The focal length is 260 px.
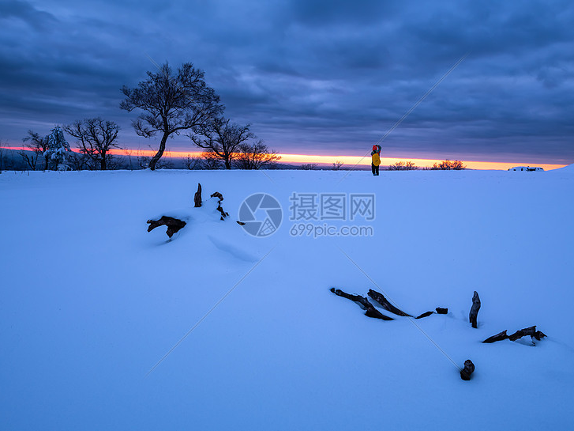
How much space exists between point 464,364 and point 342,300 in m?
1.82

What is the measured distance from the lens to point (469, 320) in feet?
12.9

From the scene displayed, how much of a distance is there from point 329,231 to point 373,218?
189cm

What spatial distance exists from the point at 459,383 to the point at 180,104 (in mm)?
23483

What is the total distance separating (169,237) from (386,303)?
454cm

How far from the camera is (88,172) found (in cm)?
1829

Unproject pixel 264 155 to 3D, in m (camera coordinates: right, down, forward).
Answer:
(-3.39, -9.33, 41.15)

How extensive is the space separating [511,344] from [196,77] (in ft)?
76.8

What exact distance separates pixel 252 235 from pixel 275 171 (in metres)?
13.9

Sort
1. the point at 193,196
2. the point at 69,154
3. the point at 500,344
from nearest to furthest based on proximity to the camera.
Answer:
the point at 500,344, the point at 193,196, the point at 69,154

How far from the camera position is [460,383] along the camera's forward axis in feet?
8.47

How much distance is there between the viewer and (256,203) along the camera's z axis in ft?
30.3

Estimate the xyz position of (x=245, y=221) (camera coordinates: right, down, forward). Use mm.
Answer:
(-1086, 170, 7101)

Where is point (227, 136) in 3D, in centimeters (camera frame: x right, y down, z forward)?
(-704, -944, 3199)

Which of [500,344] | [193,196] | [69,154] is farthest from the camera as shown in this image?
[69,154]

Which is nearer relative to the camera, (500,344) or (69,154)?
(500,344)

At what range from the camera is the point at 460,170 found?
1884 centimetres

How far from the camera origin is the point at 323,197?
400 inches

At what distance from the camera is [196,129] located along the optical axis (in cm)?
2273

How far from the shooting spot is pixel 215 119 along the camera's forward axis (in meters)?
22.9

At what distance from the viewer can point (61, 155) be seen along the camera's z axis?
3927 centimetres
